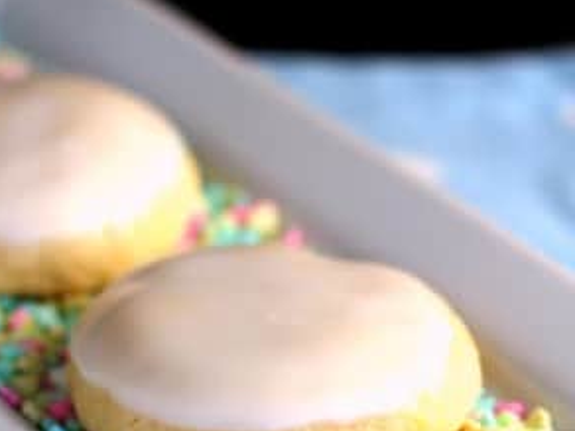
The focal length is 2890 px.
<question>Quick one: the spot at 467,241 nearer the lens than the spot at 383,97? Return a boolean.</question>
<answer>true</answer>
<question>what depth is the round cookie seen at 270,370 at</question>
<answer>approx. 48.2 cm</answer>
<question>How far is it from the round cookie seen at 270,370 over to the spot at 467,241?</question>
<answer>approx. 7.2 cm</answer>
